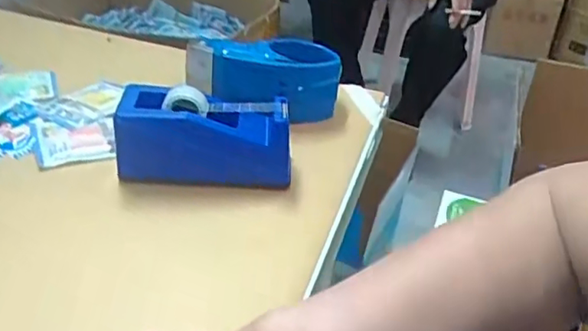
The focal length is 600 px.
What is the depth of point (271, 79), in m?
0.60
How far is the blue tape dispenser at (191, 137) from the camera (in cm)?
52.2
